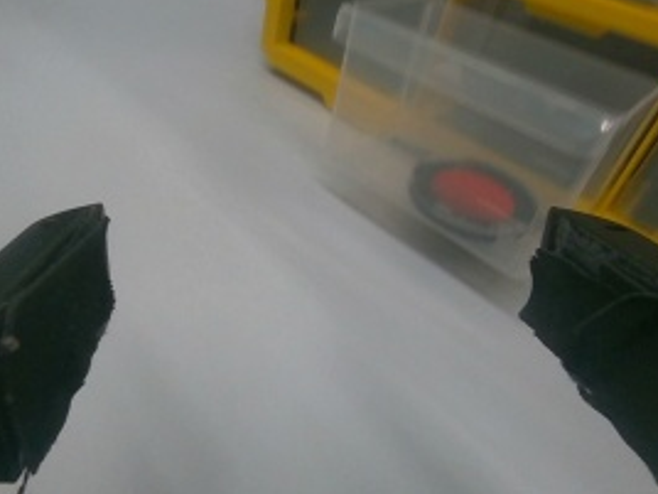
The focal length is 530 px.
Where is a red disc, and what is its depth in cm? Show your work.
Pixel: (472, 192)
Endpoints: (433, 181), (514, 208)
Size in the image = √((514 - 433)² + (208 - 181)²) = 85 px
Physical size ≈ 3.5 cm
Depth = focal length · physical size / size in the image = 530 · 3.5 / 85 = 21.8 cm
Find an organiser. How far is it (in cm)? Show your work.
Pixel: (489, 101)
Endpoints: (342, 17), (599, 172)
Size in the image = √((599 - 342)² + (172 - 17)²) = 300 px
Physical size ≈ 11.6 cm
Depth = focal length · physical size / size in the image = 530 · 11.6 / 300 = 20.5 cm
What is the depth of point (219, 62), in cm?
41.5
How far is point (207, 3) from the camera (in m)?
0.518
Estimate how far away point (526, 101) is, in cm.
18.6
